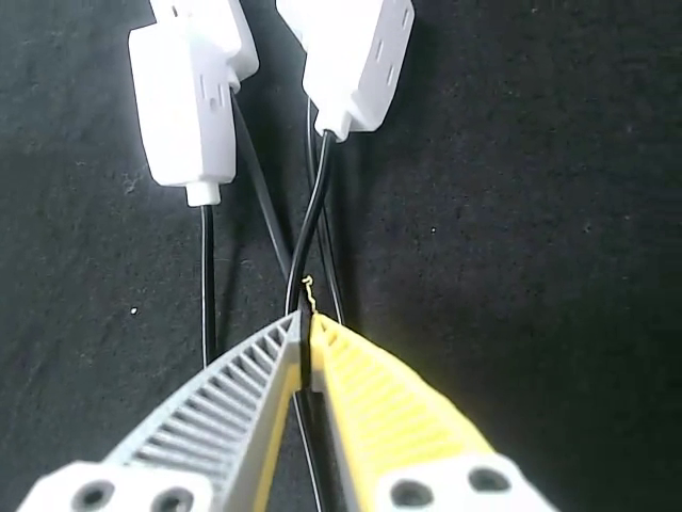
What's the z-distance of the point at (x=386, y=109) from the camera?
A) 235 mm
B) 537 mm
C) 155 mm
D) 355 mm
C)

What's the range from the camera to the point at (x=600, y=40)?
A) 64 mm
B) 97 mm
C) 148 mm
D) 42 mm
C)

Which is the closer of the two, the point at (x=275, y=194) or the point at (x=515, y=189)?
A) the point at (x=515, y=189)
B) the point at (x=275, y=194)
A)

Check whether the point at (x=338, y=122) lies at a greater depth than the point at (x=41, y=307).
A) No
B) Yes
A)

The point at (x=41, y=307) from the point at (x=275, y=194), distance?
A) 108 mm
B) 56 mm
A)

